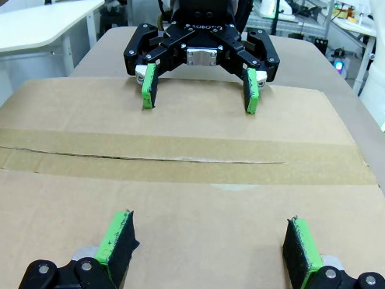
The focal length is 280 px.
* **shallower of the tape seen at (174, 160) and the point at (275, 26):** tape seen at (174, 160)
* **depth of the point at (280, 130) (inches):** 9.0
* **far object the point at (142, 244) vs the point at (240, 143):** point at (240, 143)
* **the point at (166, 104) camera depth (inches):** 9.9
* **closest to lens, the point at (184, 277) or the point at (379, 206):** point at (184, 277)
